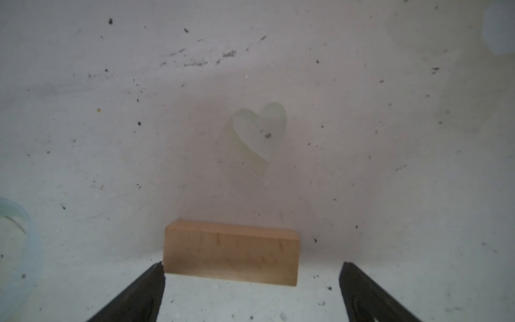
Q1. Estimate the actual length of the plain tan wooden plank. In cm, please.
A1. 7.5 cm

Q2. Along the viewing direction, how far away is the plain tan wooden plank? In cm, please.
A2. 10.0 cm

